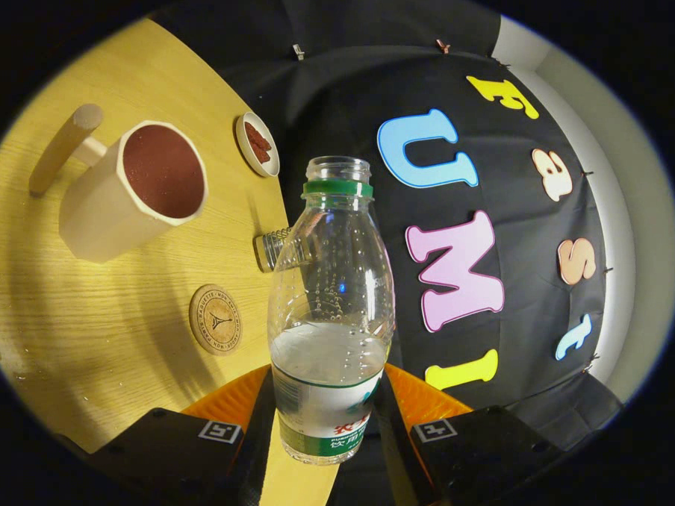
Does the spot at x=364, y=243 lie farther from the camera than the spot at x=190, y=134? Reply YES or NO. NO
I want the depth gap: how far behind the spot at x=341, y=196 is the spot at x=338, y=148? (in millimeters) 604 mm
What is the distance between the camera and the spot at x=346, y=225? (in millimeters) 98 mm
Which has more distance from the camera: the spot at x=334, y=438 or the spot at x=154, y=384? The spot at x=154, y=384
